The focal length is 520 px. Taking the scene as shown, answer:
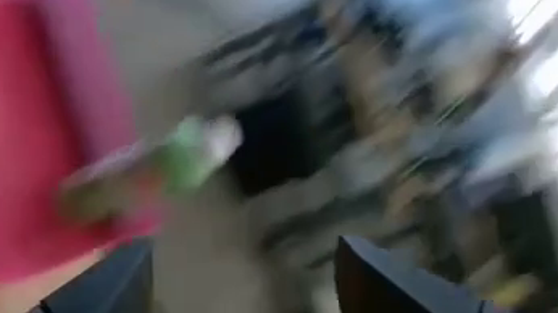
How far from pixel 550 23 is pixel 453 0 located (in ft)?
1.665

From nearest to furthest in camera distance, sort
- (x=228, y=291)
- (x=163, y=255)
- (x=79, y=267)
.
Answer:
(x=79, y=267)
(x=163, y=255)
(x=228, y=291)

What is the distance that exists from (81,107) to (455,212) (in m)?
2.786

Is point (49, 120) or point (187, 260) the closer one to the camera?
point (49, 120)

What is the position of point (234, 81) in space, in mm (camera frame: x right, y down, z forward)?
(-302, -492, 3466)

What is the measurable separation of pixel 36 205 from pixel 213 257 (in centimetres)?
208.1

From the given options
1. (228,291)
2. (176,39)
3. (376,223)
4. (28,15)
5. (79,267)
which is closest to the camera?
(79,267)

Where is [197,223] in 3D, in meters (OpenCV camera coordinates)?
(-0.384, 0.311, 2.411)

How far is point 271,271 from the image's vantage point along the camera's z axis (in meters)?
3.021

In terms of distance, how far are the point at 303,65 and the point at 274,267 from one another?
1180 mm

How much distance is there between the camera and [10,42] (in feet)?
1.486

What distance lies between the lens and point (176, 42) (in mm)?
2875

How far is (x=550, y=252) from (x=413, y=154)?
846mm

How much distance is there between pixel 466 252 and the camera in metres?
3.009

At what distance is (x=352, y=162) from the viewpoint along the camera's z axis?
10.035ft

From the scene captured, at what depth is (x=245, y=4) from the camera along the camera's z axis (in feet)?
14.227

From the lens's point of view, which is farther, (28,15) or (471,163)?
(471,163)

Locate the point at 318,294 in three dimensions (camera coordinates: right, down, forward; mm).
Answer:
(235, 859, 3306)

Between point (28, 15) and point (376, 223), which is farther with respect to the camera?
point (376, 223)

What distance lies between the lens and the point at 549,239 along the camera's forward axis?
2897 millimetres

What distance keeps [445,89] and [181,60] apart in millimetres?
1462

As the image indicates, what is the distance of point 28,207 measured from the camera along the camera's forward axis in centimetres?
41.0

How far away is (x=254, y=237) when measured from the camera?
2.965 meters
